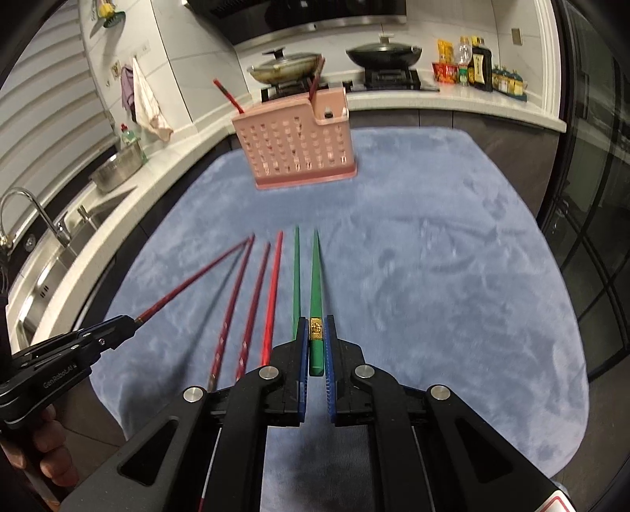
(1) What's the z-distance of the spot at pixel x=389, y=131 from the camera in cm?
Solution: 50.3 centimetres.
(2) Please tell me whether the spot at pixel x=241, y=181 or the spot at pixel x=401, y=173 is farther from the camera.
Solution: The spot at pixel x=241, y=181.
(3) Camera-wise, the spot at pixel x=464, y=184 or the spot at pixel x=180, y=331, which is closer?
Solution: The spot at pixel x=180, y=331.
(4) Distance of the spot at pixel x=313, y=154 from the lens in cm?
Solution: 36.5 centimetres.
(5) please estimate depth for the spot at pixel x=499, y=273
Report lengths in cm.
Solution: 21.4 centimetres.
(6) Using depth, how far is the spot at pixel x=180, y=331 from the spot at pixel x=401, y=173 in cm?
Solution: 40.6 centimetres.
